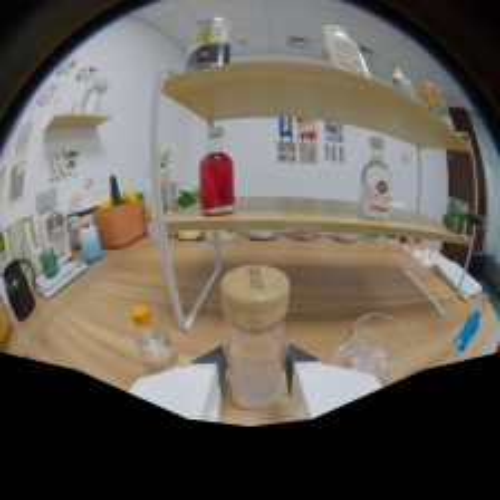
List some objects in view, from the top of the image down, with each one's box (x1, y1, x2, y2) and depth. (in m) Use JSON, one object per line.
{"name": "red liquid bottle", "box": [199, 127, 234, 217], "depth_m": 0.184}
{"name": "clear glass liquor bottle", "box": [359, 136, 393, 221], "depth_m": 0.169}
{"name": "orange basket", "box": [94, 199, 147, 248], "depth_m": 0.550}
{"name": "clear bottle with orange cap", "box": [132, 306, 176, 373], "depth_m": 0.152}
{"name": "clear glass pitcher", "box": [337, 312, 408, 384], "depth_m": 0.160}

